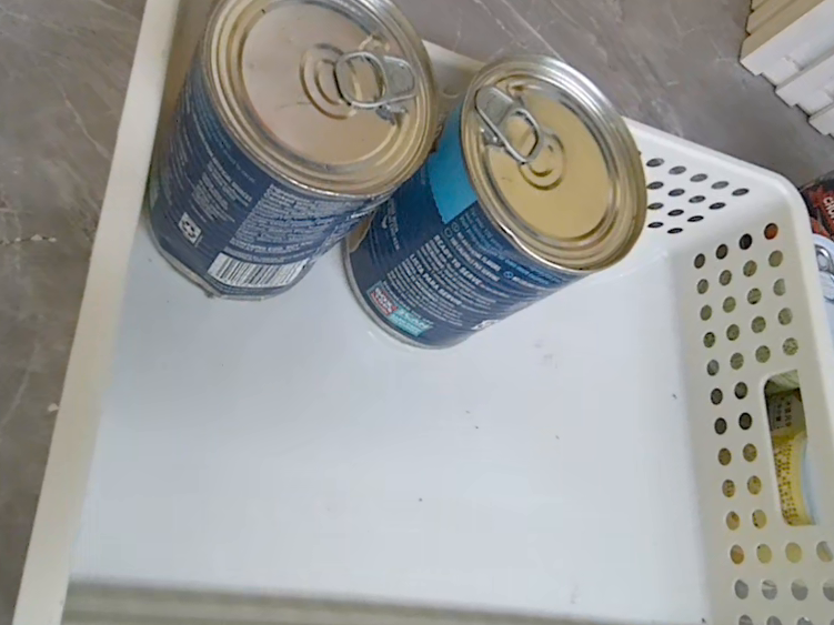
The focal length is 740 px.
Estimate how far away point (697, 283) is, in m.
0.43
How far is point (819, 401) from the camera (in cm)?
35.5
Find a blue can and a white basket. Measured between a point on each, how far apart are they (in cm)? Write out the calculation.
Blue can: at (516, 212), depth ≈ 27.0 cm
White basket: at (398, 577), depth ≈ 31.9 cm
Offset in the image plane ≈ 14.9 cm
Depth offset = 31.9 - 27.0 = 4.9 cm
Straight-line distance = √(offset in the image plane² + depth offset²) = √(14.9² + 4.9²) = 15.7 cm
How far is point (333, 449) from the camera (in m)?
0.33
